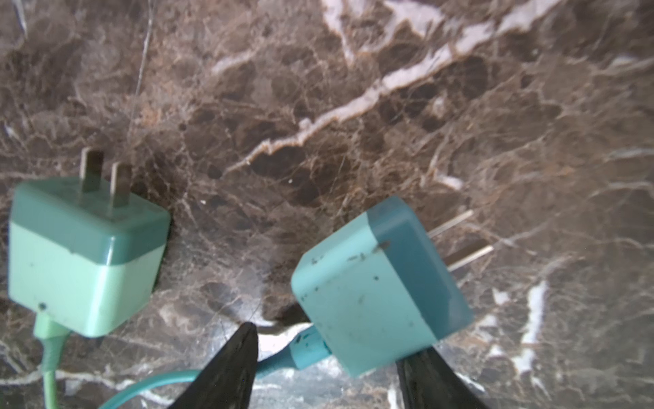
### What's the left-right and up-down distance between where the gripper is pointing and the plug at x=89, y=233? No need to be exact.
left by 0.08 metres and up by 0.05 metres

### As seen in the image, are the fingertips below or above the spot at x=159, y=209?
below

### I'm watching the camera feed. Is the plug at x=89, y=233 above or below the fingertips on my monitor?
above

